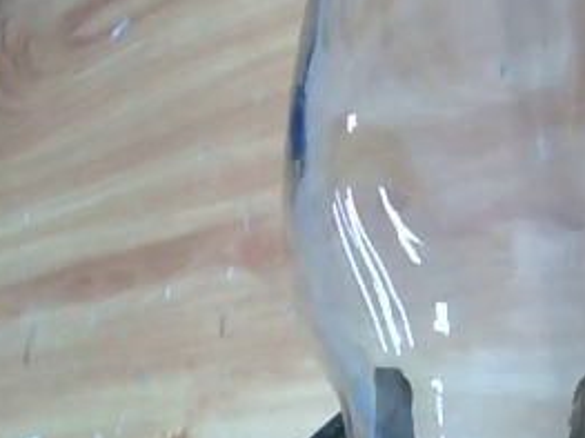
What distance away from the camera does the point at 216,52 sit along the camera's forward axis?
32.9cm

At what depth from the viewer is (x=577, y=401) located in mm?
107

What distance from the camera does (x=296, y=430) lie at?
0.938 ft

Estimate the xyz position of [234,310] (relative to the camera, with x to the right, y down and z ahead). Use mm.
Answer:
(-16, 29, 310)

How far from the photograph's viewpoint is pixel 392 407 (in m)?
0.11

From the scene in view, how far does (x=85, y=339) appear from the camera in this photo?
0.36m

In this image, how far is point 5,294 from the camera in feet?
1.30

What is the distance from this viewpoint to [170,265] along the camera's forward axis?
333mm

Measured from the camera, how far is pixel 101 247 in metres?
0.36

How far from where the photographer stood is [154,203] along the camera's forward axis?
342 millimetres

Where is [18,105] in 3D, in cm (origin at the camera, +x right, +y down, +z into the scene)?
(-9.9, -4.2, 40.3)
